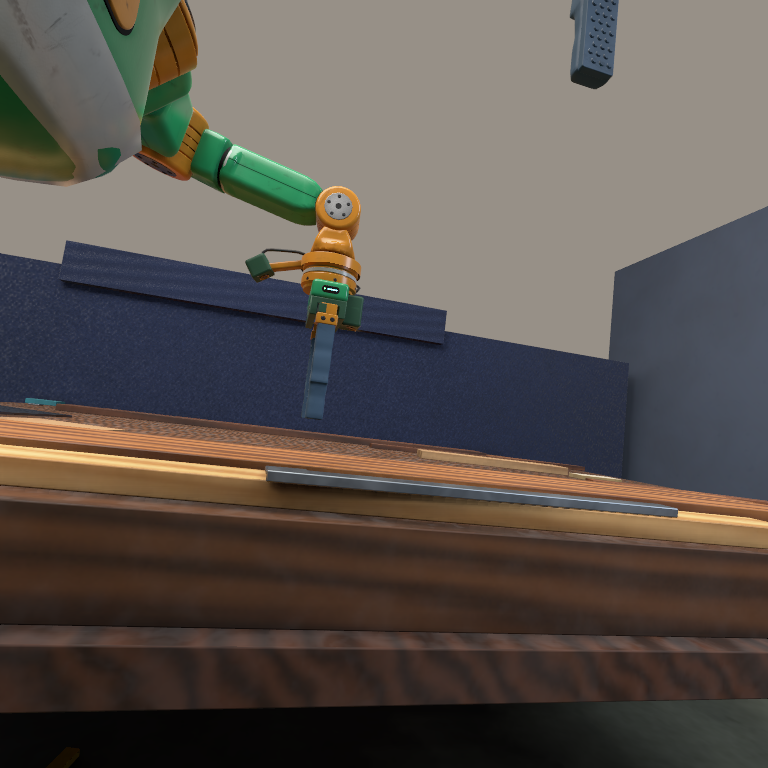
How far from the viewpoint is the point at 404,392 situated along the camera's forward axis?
2.816m

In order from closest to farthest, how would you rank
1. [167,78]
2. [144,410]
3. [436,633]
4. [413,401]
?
[167,78]
[436,633]
[144,410]
[413,401]

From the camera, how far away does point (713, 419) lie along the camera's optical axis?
105.78 inches

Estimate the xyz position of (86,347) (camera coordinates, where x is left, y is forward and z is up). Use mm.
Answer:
(1633, 2425, 200)

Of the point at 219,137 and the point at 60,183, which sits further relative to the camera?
the point at 219,137

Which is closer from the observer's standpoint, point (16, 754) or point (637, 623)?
point (637, 623)

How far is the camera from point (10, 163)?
0.180 m

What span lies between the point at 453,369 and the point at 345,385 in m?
0.722

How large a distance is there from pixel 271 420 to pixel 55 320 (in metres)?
1.270

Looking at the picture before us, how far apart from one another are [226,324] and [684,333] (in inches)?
116.92

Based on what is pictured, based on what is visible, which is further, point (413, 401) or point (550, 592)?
point (413, 401)

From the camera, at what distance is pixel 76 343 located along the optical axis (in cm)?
241.5

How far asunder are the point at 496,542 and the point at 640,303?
355.1 cm

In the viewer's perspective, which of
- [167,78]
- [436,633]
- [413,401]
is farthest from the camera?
[413,401]

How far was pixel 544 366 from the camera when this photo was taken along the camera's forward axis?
3056 mm

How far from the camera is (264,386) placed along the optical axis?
103.31 inches

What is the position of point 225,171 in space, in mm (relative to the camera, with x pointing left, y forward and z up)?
(175, 489, 235)

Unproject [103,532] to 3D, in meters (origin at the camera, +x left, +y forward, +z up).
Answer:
(0.241, 0.379, -0.127)

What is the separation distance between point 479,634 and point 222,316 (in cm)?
247.7

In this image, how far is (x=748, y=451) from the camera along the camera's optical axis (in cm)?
246.2

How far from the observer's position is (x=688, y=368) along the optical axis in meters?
2.903

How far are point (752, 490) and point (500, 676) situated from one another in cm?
277.2

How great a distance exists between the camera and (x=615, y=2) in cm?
21.3
